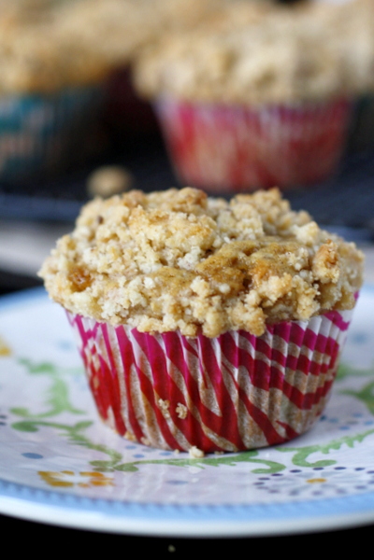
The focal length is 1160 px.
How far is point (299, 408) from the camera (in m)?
0.285
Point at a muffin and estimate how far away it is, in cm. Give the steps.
Pixel: (205, 316)
Endpoints: (42, 272), (339, 350)
Size in the image = sqrt((339 - 42)^2 + (350 - 272)^2) = 307 px
Actual size: about 7.4 cm
Depth = focal length * actual size / size in the image = 1160 * 7.4 / 307 = 28.0 cm
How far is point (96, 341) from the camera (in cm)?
28.6
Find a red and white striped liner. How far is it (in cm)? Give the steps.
Pixel: (213, 381)
Endpoints: (90, 384), (334, 375)
Size in the image = sqrt((334 - 90)^2 + (384 - 375)^2) = 244 px
Actual size: about 5.9 cm
Depth = focal length * actual size / size in the image = 1160 * 5.9 / 244 = 28.0 cm
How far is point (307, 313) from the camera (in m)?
0.265
